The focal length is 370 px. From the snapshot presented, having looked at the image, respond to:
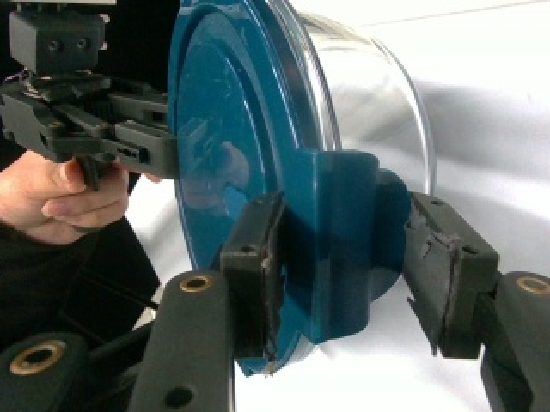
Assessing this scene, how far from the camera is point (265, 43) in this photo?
0.294ft

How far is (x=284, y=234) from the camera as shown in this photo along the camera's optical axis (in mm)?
93

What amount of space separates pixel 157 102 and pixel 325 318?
0.687 feet

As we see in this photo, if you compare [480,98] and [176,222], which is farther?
[176,222]

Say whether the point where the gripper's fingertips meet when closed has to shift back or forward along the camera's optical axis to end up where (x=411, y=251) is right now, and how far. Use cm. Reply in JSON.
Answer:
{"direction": "back", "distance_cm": 2.0}

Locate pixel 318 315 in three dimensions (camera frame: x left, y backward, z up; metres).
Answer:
(-0.011, -0.088, -0.026)

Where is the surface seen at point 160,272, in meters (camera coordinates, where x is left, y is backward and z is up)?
(0.112, -0.379, -0.065)

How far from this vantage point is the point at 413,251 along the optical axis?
0.297 ft

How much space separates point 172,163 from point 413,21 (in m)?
0.177

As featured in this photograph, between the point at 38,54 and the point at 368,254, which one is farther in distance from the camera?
the point at 38,54

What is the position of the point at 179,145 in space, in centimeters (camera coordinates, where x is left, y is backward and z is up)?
(5.1, -20.8, 3.3)

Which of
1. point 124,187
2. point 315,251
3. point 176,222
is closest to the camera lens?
point 315,251

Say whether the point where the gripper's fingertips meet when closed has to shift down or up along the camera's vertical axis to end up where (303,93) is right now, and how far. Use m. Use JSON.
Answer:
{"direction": "up", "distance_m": 0.033}

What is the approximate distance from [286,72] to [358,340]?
13.4cm

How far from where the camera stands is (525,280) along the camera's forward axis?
0.217 ft

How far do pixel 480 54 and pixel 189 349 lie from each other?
207 mm

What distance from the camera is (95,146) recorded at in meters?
0.208

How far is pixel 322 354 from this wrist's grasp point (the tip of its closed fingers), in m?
0.103

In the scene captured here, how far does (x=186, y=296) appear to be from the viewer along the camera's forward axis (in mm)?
65

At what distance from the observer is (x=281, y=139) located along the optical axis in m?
0.092

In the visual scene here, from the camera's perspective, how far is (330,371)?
0.589ft

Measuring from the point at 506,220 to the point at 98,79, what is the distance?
259 millimetres

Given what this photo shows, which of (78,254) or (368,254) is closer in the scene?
(368,254)

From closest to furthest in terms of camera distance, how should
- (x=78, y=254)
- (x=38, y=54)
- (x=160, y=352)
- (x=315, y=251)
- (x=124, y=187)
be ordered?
(x=160, y=352), (x=315, y=251), (x=38, y=54), (x=124, y=187), (x=78, y=254)

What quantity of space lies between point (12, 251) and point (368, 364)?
298mm

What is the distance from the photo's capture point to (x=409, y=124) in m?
0.203

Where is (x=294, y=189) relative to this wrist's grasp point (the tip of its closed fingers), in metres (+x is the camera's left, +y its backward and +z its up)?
(0.013, 0.021, 0.010)
